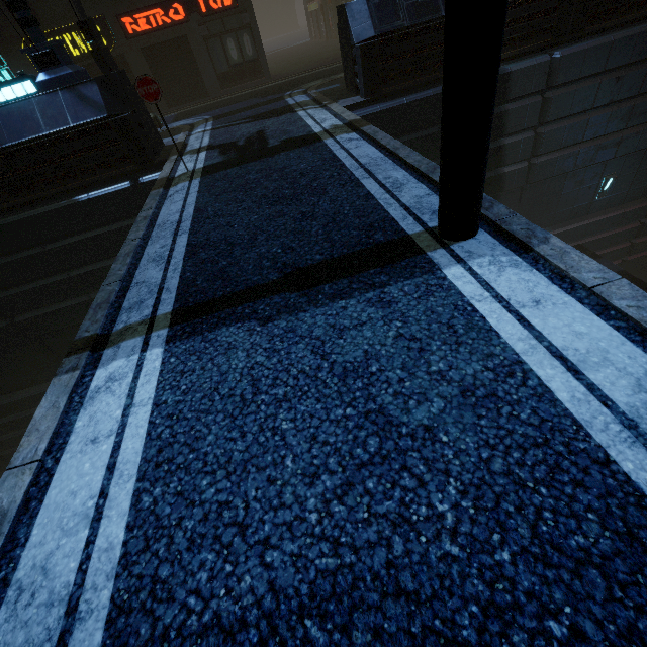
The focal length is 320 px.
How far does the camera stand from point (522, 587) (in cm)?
143

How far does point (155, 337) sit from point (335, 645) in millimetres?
2870

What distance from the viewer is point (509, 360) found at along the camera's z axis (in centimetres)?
225

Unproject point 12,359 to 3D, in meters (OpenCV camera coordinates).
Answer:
(-11.26, 1.30, 11.72)

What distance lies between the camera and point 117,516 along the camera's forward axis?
205 cm

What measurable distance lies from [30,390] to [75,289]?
5800mm

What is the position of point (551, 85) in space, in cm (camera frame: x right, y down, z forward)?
(662, -692, 940)

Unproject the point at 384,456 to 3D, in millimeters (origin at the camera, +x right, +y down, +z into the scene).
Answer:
(371, 807, 1963)

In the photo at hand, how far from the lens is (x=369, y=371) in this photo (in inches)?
95.7

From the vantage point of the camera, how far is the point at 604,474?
1664 millimetres

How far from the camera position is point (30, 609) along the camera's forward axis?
1779 mm

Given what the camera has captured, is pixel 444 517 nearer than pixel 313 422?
Yes

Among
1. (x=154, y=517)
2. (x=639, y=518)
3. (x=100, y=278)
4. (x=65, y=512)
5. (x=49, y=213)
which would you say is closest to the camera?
(x=639, y=518)

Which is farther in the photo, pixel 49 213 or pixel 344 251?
pixel 49 213

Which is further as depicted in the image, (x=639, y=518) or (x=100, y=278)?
(x=100, y=278)

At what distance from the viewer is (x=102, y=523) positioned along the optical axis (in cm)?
204

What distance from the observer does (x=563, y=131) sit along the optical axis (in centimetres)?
1034

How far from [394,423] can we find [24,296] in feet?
41.8

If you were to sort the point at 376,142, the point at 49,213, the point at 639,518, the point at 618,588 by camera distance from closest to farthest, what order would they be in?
the point at 618,588
the point at 639,518
the point at 376,142
the point at 49,213

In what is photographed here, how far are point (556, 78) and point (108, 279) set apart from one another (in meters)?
12.5

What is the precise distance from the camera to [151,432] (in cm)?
246

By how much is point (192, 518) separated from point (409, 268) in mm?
2696

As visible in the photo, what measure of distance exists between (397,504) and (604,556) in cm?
91
